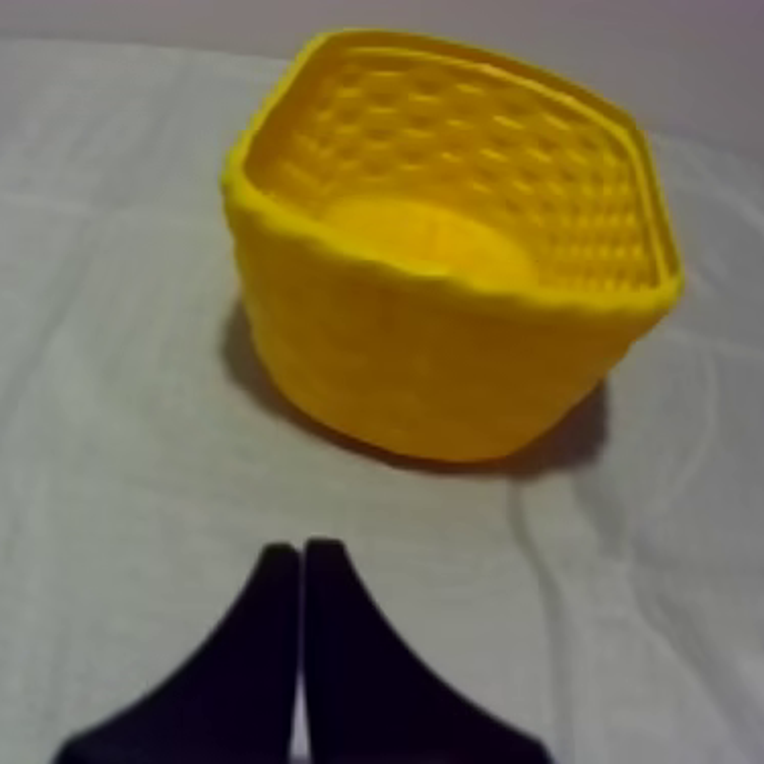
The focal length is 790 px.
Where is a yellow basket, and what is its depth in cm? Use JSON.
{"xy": [450, 320], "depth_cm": 26.7}
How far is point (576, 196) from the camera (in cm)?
41.6
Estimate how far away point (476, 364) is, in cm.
28.2
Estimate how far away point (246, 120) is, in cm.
52.7
